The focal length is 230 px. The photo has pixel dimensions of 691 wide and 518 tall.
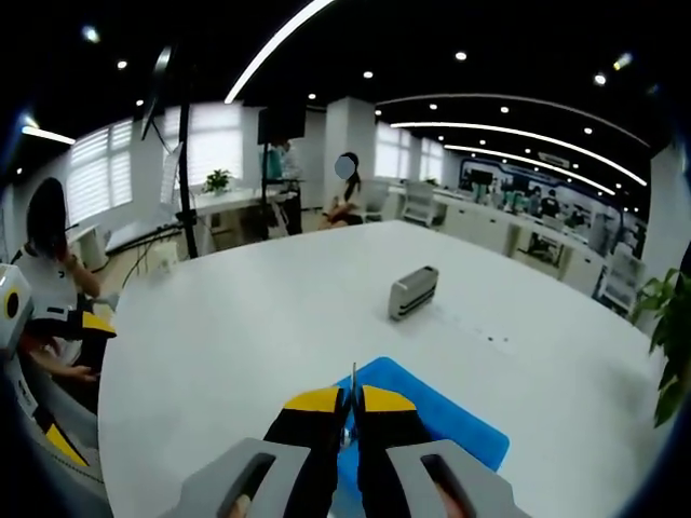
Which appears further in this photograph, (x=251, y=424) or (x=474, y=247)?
(x=474, y=247)

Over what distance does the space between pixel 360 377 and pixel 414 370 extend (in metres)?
0.10

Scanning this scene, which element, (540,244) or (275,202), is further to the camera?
(540,244)

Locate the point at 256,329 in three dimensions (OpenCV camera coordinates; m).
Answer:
(-0.145, 0.085, 0.334)

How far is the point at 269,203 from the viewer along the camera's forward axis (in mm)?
2117

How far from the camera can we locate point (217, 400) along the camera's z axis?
8.14 inches

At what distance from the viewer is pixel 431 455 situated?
48 millimetres

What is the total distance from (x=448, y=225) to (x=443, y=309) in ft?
7.94

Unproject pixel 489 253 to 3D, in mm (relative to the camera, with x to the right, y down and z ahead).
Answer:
(550, -88, 766)

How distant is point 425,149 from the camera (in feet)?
18.05

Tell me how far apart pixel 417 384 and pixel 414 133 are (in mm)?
6706

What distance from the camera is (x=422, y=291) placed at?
1.261 feet

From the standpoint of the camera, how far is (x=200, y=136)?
9.902 feet

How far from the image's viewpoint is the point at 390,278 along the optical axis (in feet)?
1.70

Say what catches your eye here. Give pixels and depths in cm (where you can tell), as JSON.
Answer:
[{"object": "container", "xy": [459, 435], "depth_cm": 16.3}, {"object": "tweezers", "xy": [353, 380]}]

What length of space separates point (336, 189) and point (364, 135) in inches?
47.64

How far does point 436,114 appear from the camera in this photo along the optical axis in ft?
13.04

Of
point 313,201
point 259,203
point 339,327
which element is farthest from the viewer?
point 313,201
